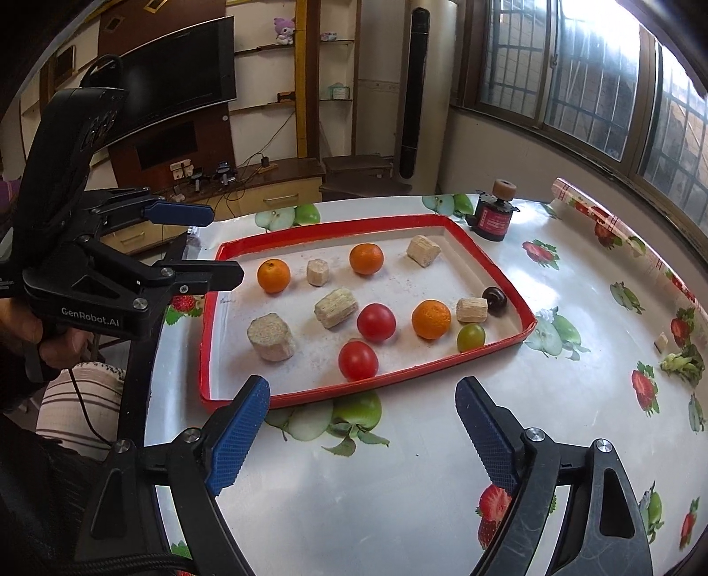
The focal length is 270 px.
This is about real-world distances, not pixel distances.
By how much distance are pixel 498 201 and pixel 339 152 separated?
189.8 centimetres

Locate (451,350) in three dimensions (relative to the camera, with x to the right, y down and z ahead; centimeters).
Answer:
(8.0, 4.0, 23.3)

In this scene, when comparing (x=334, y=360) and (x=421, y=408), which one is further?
(x=334, y=360)

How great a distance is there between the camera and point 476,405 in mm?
92

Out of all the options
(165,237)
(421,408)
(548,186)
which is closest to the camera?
(421,408)

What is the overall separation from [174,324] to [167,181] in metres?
2.10

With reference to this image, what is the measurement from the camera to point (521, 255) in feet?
1.14

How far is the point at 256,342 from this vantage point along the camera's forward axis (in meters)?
0.20

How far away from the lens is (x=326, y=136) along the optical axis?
1771 mm

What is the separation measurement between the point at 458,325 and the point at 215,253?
11.84 inches

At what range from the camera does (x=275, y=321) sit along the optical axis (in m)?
0.21

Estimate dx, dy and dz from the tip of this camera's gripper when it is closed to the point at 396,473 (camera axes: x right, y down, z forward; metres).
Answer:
(0.023, 0.079, 0.032)

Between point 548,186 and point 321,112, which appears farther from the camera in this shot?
point 321,112

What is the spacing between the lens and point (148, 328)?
88mm

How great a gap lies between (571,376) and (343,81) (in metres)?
2.15

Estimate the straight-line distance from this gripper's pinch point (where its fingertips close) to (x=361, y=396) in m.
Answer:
0.08

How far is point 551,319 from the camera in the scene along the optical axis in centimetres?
26.3

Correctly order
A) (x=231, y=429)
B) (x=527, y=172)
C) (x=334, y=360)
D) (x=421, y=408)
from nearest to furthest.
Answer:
(x=231, y=429) → (x=421, y=408) → (x=334, y=360) → (x=527, y=172)

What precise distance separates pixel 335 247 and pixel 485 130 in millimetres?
1753

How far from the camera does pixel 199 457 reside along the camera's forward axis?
63mm

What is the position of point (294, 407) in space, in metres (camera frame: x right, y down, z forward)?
(-0.051, 0.078, 0.193)

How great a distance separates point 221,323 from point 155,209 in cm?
12.9

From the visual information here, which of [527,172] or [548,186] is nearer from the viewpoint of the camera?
[548,186]

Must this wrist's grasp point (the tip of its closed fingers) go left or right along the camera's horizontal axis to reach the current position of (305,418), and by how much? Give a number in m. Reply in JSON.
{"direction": "left", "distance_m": 0.042}

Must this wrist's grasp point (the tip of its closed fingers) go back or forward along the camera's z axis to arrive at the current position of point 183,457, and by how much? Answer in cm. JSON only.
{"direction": "back", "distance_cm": 7.1}

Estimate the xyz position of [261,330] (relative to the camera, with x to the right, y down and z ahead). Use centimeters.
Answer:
(-7.9, 2.0, 20.5)

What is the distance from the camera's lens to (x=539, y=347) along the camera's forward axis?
236 millimetres
